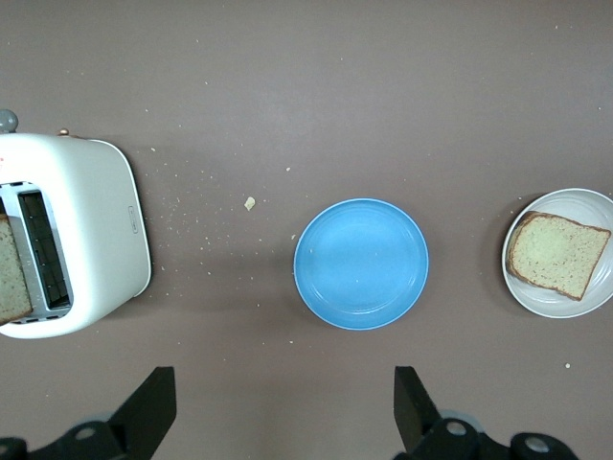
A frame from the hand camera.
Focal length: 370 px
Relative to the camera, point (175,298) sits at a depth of 57.0 cm.
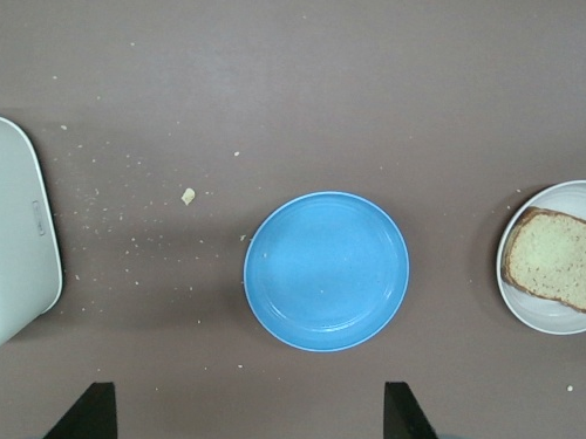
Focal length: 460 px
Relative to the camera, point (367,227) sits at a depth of 55.2 cm.
